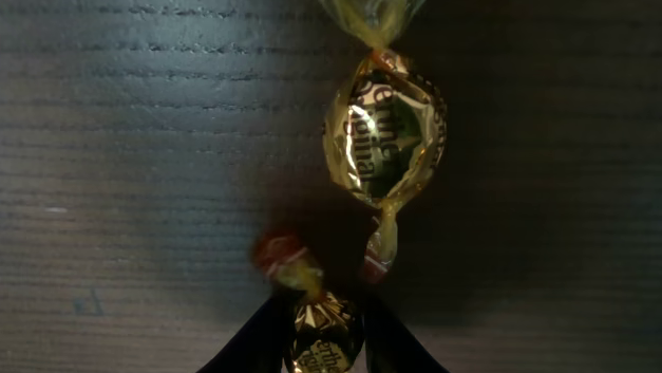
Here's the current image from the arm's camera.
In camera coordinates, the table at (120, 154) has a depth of 7.4 centimetres.
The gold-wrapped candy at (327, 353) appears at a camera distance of 7.0 centimetres.
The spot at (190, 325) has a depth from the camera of 9.7 centimetres.
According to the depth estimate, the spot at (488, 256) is 8.7 centimetres from the camera.
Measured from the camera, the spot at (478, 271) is 8.9 centimetres away.
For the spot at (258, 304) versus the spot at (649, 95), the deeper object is the spot at (258, 304).
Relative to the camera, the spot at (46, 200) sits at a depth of 7.9 centimetres.
